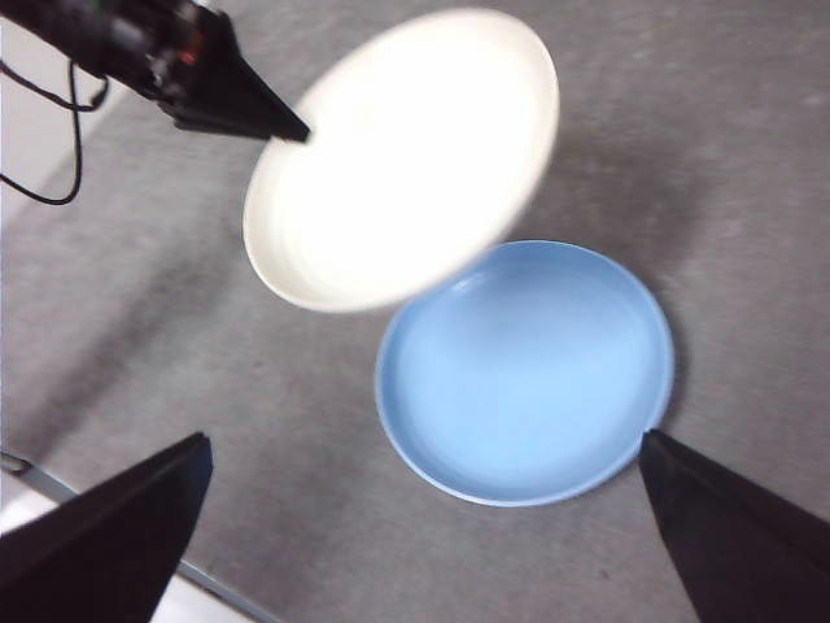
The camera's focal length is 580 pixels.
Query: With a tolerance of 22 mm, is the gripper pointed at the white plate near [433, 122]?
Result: Nope
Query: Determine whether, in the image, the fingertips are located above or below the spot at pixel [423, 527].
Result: Above
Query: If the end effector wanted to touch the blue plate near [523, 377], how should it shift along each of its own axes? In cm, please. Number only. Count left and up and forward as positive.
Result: [-6.9, -12.3, 26.5]
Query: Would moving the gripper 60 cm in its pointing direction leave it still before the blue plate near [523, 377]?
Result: Nope
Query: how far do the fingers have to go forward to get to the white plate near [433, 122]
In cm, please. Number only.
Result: 27.7
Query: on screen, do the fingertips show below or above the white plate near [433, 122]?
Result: Below
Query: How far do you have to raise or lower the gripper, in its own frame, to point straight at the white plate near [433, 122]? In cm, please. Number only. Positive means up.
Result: 4.9
